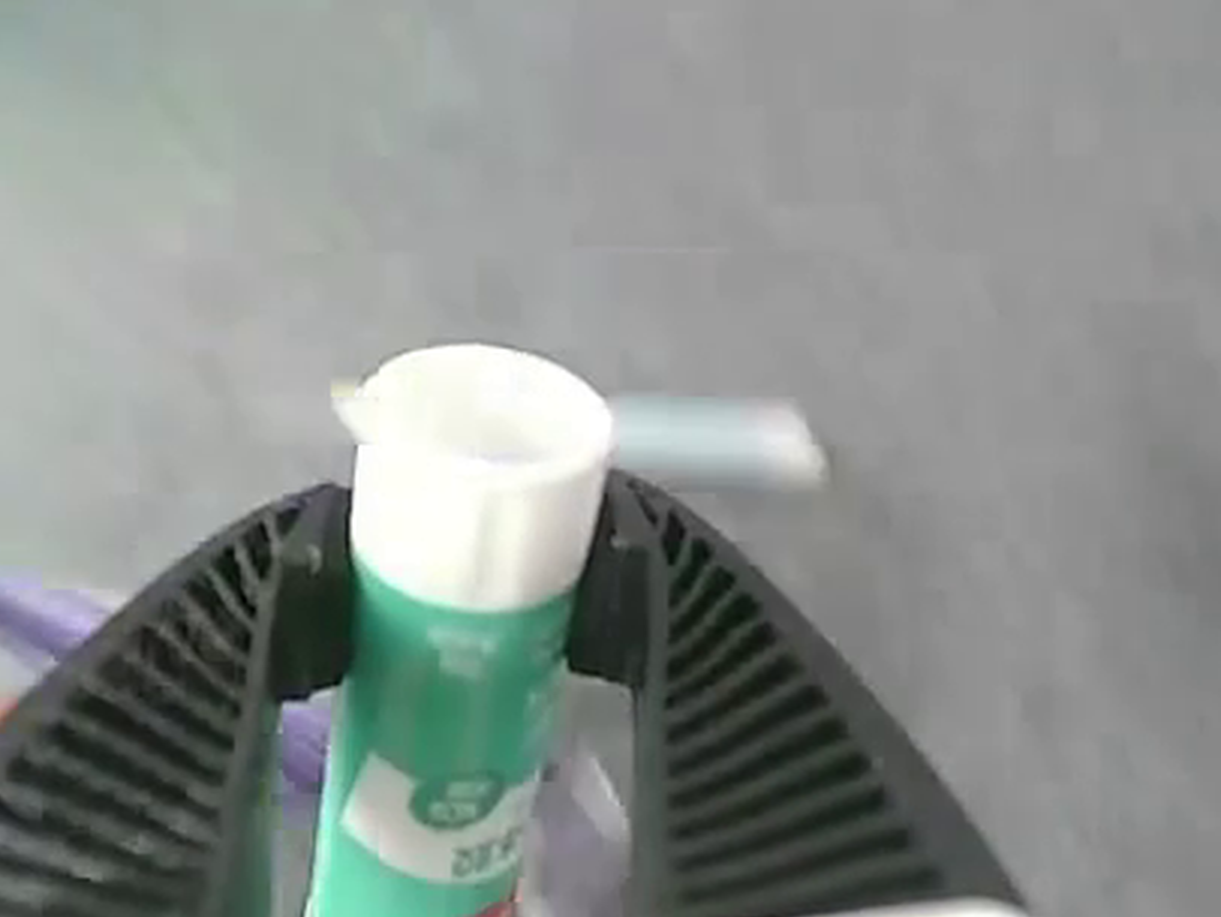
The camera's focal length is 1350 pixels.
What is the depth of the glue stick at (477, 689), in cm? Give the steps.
Actual size ≈ 2.1 cm
Endpoints: (344, 680), (560, 696)
Size in pixels = √((560 − 344)² + (696 − 680)²) = 217 px
Depth = focal length × actual size / size in pixels = 1350 × 2.1 / 217 = 13.1 cm
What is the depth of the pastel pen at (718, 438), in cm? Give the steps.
Actual size ≈ 2.8 cm
Endpoints: (716, 487), (720, 396)
Size in pixels = √((720 − 716)² + (487 − 396)²) = 91 px
Depth = focal length × actual size / size in pixels = 1350 × 2.8 / 91 = 41.5 cm
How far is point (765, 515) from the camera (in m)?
0.39
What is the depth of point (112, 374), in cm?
47.6
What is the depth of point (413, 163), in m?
0.49
